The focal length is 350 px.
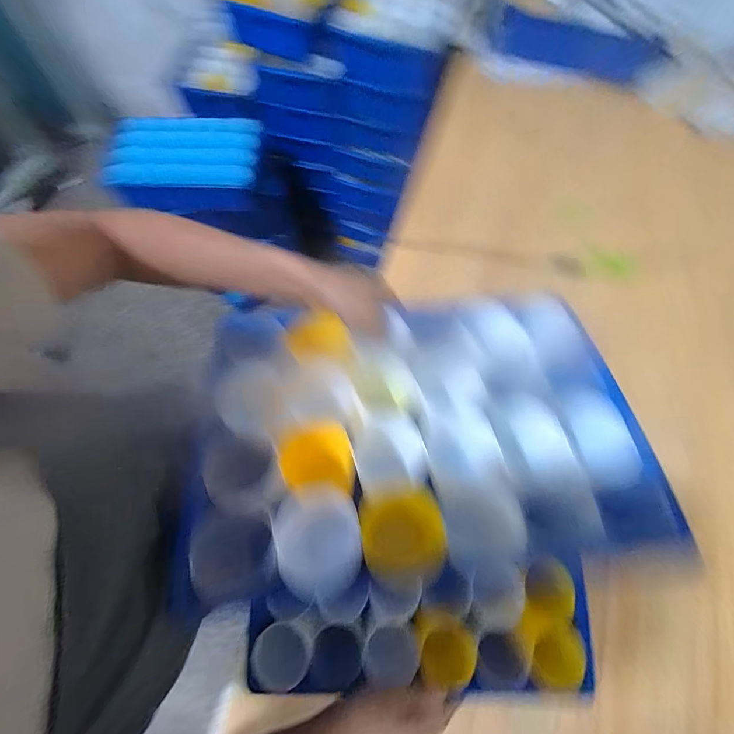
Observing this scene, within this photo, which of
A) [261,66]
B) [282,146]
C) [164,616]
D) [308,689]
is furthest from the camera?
[282,146]

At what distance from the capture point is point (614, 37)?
828 millimetres

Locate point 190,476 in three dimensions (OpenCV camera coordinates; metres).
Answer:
(-0.142, 0.087, 0.292)

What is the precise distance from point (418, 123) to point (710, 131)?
2.470 ft

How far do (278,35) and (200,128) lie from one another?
32.4 cm

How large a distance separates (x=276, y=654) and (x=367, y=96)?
3.939ft

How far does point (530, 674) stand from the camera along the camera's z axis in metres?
0.413

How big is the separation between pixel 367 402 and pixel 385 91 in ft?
3.186

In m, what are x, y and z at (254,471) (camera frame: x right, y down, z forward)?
(-0.094, 0.087, 0.305)

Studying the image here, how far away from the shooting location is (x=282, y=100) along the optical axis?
1.005 meters

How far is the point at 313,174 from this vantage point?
122.5 centimetres

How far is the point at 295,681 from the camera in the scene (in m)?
0.416

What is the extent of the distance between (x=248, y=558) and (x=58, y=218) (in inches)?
12.74

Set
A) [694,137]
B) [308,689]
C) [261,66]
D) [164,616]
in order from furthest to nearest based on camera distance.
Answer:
1. [261,66]
2. [694,137]
3. [308,689]
4. [164,616]

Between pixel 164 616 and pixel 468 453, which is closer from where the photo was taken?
pixel 164 616

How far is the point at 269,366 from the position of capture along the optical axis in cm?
35.6

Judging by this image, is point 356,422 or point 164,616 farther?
point 356,422

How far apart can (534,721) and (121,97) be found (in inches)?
97.97

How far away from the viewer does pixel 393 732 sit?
15.01 inches

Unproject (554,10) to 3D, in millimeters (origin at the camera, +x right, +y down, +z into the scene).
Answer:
(472, -899, 819)

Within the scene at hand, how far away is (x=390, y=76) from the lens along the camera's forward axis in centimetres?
87.9

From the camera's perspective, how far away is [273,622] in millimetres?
437

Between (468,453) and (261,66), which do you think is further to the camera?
(261,66)
